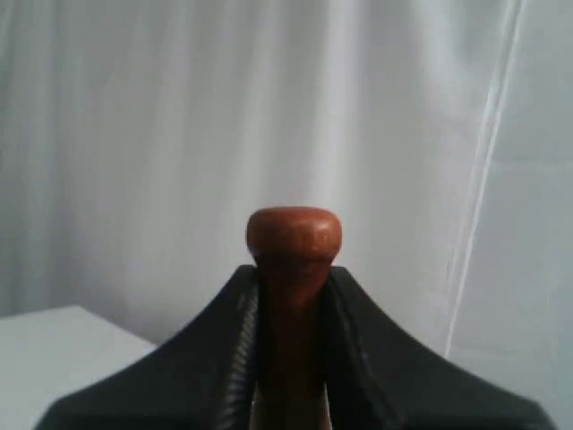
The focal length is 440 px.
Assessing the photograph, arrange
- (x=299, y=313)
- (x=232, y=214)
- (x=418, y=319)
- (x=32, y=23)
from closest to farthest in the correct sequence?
(x=299, y=313)
(x=418, y=319)
(x=232, y=214)
(x=32, y=23)

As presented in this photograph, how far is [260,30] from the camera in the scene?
0.788 meters

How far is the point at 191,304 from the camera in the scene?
0.890 metres

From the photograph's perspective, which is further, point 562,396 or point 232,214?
point 232,214

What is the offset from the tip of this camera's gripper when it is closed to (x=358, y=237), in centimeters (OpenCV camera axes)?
(11.5, 3.1, 58.8)

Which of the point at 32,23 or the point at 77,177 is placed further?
the point at 32,23

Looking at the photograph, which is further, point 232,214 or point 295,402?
point 232,214

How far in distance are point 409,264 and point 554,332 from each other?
0.652ft

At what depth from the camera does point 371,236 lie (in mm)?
698

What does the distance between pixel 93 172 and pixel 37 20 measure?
45.3cm

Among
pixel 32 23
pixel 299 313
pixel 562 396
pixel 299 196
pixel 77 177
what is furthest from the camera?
pixel 32 23

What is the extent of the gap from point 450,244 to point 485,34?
0.965 feet

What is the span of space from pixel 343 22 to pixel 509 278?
17.89 inches

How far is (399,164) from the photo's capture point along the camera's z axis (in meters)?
0.673

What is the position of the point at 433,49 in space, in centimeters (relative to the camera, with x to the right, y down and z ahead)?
(21.4, -21.4, 64.4)

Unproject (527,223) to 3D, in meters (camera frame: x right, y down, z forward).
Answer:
(0.321, 0.035, 0.591)

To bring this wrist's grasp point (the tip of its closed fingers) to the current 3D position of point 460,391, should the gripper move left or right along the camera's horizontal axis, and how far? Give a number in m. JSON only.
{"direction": "right", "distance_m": 0.022}

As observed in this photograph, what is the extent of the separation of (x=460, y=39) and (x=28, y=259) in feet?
3.766

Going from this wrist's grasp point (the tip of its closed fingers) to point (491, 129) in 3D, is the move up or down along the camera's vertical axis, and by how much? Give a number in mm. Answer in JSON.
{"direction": "up", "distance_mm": 127}

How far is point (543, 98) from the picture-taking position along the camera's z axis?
1.902ft

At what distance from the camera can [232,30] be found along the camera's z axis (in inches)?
32.25

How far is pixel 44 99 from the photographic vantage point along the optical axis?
1126mm

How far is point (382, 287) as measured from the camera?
69.0cm

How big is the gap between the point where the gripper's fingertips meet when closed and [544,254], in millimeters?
572

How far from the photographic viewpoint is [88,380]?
2.311 feet

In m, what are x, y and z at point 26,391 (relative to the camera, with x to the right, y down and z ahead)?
(-0.381, 0.284, 0.653)

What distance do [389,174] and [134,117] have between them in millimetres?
576
